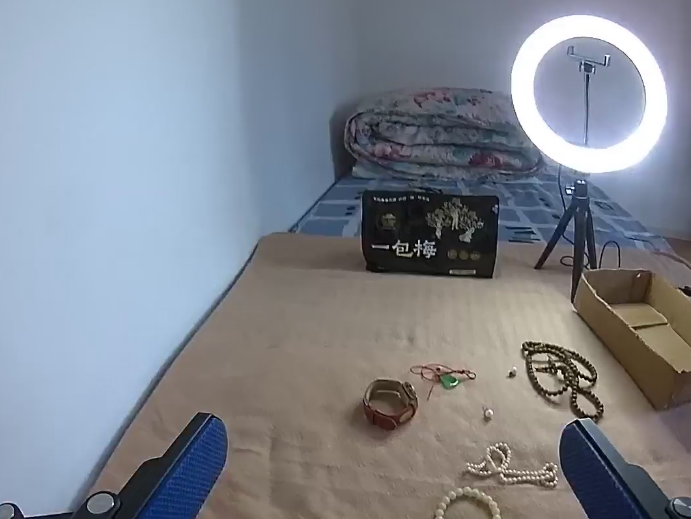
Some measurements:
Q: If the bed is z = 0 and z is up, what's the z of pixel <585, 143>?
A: About 0.247 m.
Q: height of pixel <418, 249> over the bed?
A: About 0.033 m.
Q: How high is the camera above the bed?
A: About 0.326 m.
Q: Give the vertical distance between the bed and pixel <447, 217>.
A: About 0.092 m.
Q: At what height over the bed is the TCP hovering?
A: About 0.225 m.
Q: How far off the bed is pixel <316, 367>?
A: About 0.000 m.
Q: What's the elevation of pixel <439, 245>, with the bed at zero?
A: About 0.043 m.
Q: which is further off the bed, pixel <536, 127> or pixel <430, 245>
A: Pixel <536, 127>.
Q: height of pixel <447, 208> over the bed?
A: About 0.105 m.
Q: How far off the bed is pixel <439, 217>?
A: About 0.091 m.
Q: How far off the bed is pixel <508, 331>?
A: About 0.000 m.
